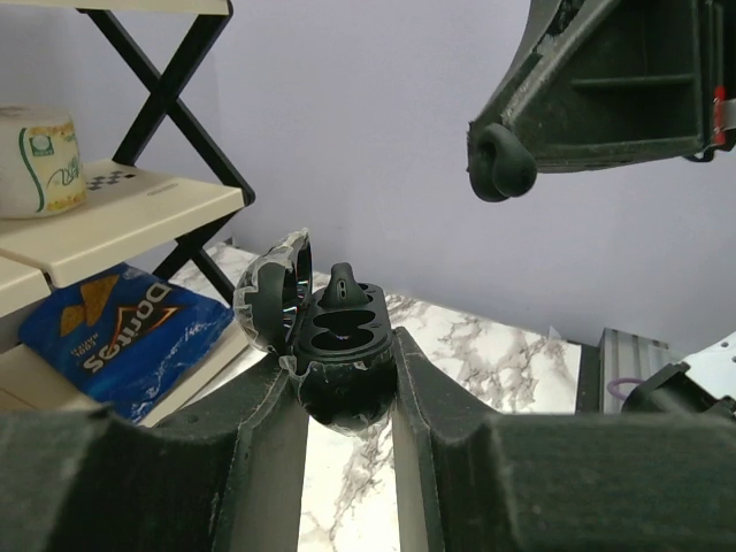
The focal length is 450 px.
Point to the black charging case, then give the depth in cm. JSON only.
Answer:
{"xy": [342, 374], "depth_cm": 10.3}

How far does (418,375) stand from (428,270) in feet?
2.36

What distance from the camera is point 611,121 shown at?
0.15 metres

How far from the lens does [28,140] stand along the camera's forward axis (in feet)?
1.38

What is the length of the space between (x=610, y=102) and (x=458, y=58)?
0.55 m

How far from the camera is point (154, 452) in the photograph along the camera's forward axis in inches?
1.27

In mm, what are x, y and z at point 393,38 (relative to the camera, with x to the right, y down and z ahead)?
(33, -358, 659)

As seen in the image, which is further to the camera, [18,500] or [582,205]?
[582,205]

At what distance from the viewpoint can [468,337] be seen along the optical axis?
696mm

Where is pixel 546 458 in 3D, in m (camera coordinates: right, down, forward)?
(0.013, 0.013, 0.032)

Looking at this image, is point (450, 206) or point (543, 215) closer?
point (543, 215)

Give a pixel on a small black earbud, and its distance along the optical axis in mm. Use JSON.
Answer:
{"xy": [342, 285], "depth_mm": 135}

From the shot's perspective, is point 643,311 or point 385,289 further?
point 385,289

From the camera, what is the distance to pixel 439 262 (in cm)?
79.4

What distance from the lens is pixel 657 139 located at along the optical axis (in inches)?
6.09

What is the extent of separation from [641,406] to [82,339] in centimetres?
63.1

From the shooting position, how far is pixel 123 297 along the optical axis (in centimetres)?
58.7

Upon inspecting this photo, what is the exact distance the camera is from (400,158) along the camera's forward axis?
2.417ft

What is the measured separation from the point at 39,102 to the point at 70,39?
0.306 ft
